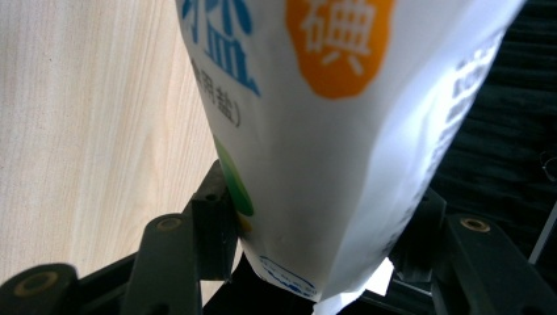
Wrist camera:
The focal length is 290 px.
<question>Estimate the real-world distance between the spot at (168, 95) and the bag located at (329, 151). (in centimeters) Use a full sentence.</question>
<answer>The vector from the spot at (168, 95) to the bag located at (329, 151) has a length of 20.2 cm.</answer>
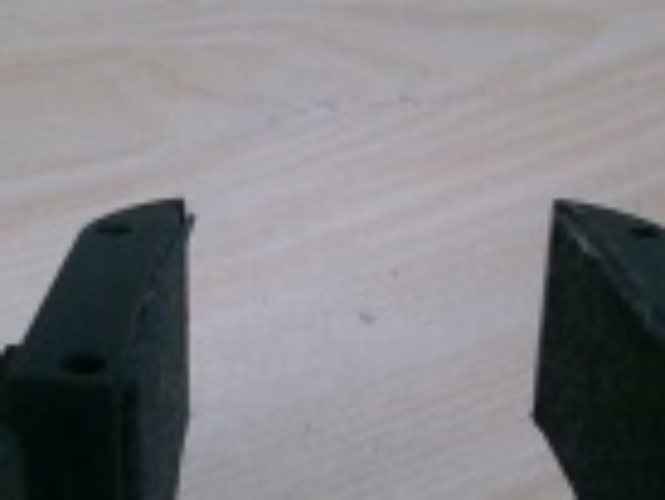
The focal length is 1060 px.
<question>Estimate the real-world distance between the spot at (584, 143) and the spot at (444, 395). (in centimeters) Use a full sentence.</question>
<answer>The vector from the spot at (584, 143) to the spot at (444, 395) has a length of 8.2 cm.</answer>
